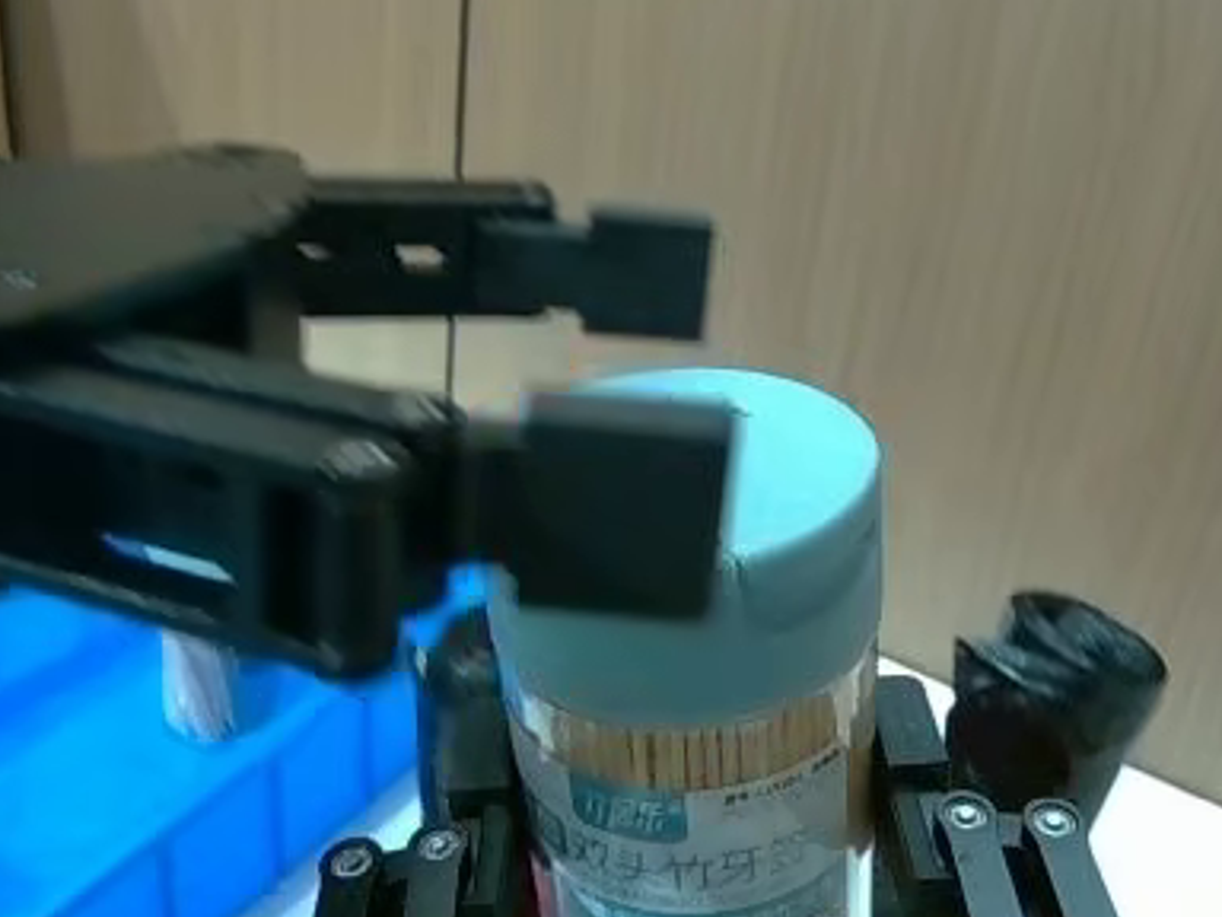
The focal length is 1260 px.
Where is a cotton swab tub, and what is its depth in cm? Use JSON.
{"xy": [701, 663], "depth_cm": 11.9}
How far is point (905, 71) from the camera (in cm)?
52.5
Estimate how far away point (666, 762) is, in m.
0.125
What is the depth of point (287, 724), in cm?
41.4
